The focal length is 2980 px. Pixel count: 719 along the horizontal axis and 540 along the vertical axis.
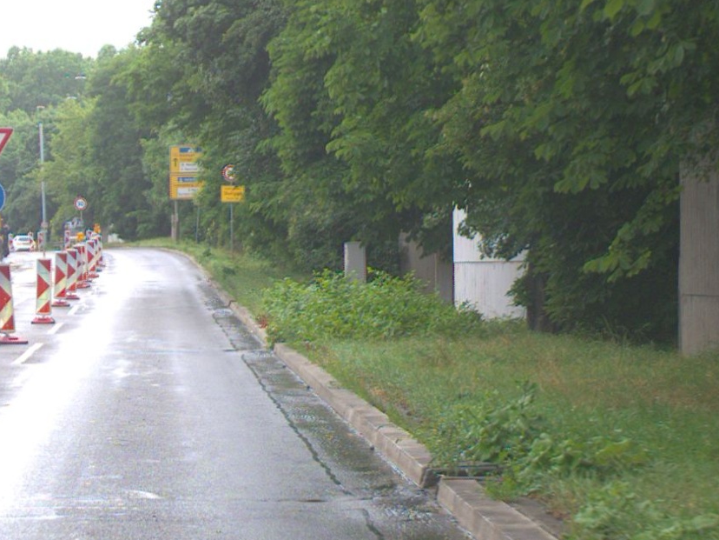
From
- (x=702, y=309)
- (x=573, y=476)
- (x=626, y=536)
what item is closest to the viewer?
(x=626, y=536)

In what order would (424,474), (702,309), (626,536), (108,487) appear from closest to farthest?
(626,536) → (108,487) → (424,474) → (702,309)

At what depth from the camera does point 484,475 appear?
60.3ft

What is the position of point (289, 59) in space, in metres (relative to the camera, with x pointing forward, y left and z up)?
(69.67, 1.64, 4.89)

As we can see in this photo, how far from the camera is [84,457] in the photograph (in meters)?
22.0

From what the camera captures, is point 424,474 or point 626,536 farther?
point 424,474

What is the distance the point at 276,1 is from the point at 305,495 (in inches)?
2011

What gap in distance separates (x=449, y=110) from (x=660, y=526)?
3066 centimetres

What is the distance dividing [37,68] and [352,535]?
29.5 metres

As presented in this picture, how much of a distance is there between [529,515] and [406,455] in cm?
617

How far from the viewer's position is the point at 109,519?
1701 centimetres

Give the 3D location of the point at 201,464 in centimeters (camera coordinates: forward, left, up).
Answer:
(2135, 114, -139)

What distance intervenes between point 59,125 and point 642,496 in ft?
104

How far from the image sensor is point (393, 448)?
2341 centimetres

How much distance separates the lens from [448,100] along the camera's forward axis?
147 feet

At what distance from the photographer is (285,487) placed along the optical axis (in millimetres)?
19661

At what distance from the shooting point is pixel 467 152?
36.4m

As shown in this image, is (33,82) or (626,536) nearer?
(626,536)

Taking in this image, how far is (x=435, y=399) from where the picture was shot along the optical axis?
25987 millimetres

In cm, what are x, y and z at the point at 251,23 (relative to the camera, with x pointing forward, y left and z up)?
(6876, 249, 567)

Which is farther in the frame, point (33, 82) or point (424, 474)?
point (33, 82)

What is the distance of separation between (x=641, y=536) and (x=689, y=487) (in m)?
2.30

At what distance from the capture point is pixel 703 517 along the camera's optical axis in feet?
48.1
